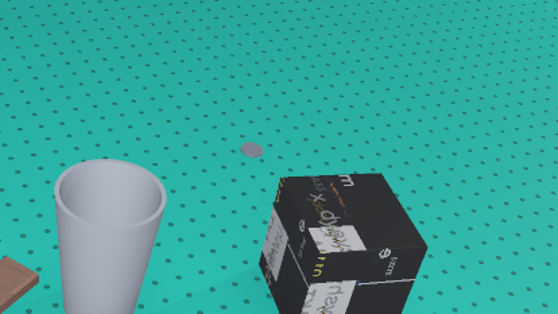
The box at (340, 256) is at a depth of 60 centimetres.
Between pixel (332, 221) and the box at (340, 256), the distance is 3 centimetres.
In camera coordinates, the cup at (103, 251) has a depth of 56 centimetres.
